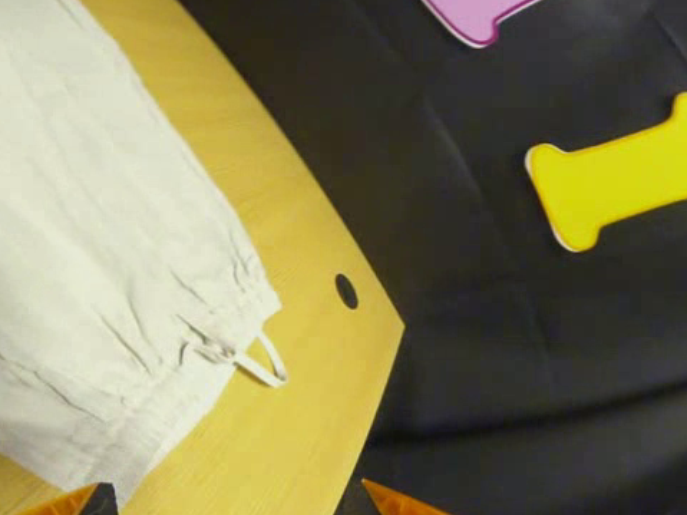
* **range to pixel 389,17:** 0.570 meters
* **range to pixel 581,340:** 0.662 meters
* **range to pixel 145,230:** 0.321 meters
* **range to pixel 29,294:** 0.208 meters
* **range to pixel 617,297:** 0.618 meters
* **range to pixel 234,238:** 0.414 meters
